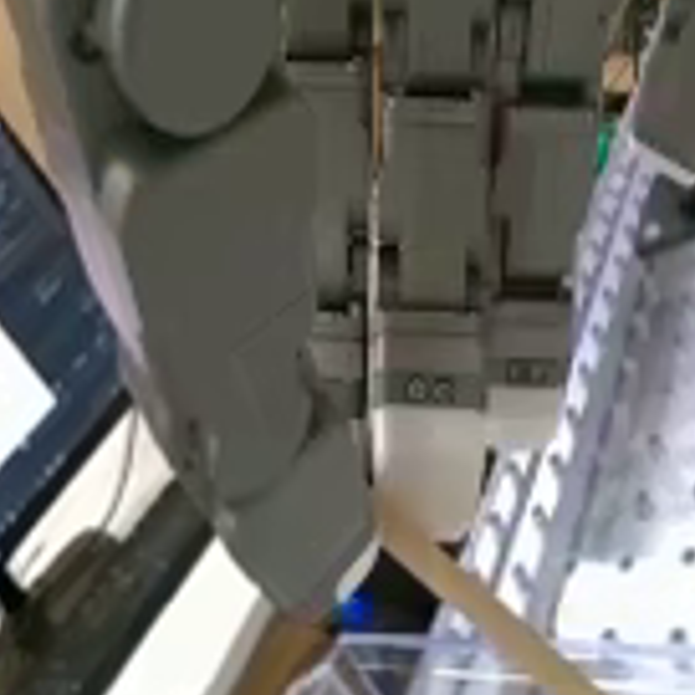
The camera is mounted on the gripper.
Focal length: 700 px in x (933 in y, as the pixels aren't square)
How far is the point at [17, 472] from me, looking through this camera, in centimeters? 83.5 cm, roughly.
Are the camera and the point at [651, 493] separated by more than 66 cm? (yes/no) no
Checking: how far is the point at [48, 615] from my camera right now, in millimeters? The depth is 815 mm.
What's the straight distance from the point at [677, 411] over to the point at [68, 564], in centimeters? 77.0 cm or so.
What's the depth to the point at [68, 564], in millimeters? About 876 mm from the camera.
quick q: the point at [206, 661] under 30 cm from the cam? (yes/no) no
